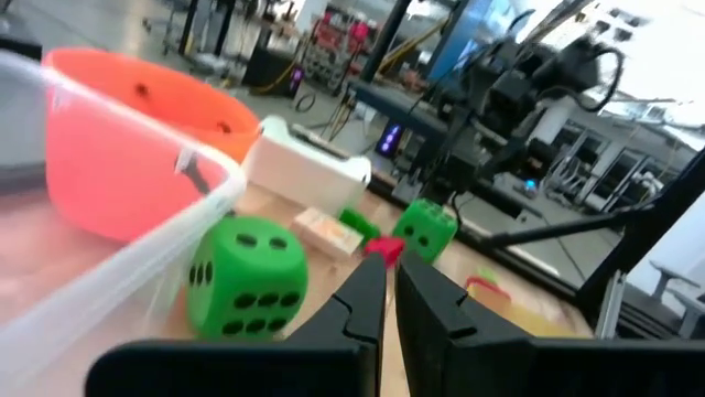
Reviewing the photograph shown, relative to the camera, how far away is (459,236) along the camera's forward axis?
742 mm

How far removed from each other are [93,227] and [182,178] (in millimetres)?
144

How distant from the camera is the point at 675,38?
401.6cm

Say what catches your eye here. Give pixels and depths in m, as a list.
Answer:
- bucket [121,143]: 0.238 m

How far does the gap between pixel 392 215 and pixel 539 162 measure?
295 millimetres

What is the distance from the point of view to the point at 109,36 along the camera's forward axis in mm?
3817

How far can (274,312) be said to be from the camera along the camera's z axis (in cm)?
29.0

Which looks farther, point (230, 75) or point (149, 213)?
point (230, 75)

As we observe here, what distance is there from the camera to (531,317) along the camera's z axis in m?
0.44

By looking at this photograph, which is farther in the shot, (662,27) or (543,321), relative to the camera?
(662,27)

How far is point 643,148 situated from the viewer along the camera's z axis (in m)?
4.49

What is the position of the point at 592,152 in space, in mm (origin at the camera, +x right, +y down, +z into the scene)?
(3172, -662, 4745)

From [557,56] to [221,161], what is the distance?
46.0cm

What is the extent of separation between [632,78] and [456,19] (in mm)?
4619

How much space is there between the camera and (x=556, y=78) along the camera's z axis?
47.7 centimetres

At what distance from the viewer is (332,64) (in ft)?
15.63

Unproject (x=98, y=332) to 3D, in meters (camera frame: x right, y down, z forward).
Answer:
(-0.117, 0.059, 0.160)

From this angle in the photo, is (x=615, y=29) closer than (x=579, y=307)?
No
